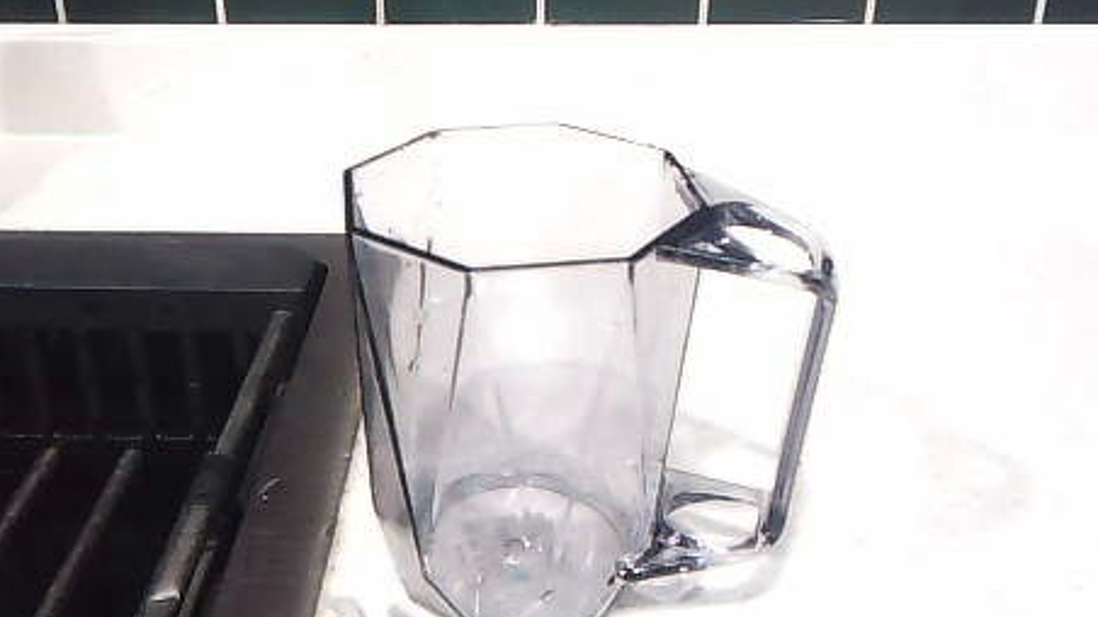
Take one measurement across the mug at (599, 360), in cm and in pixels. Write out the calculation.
Physical span ~ 10.8 cm
Opposite edges: (579, 130), (620, 590)
Span in pixels = sqrt((620 - 579)**2 + (590 - 130)**2) = 462 px
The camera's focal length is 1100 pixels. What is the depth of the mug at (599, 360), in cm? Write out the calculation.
Distance from the camera = focal length * physical span / span in pixels = 1100 * 10.8 / 462 = 25.7 cm
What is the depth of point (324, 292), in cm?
40.1
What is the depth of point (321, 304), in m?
0.392
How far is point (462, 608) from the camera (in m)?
0.257
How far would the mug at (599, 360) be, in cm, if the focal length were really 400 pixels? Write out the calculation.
Distance from the camera = focal length * physical span / span in pixels = 400 * 10.8 / 462 = 9.4 cm
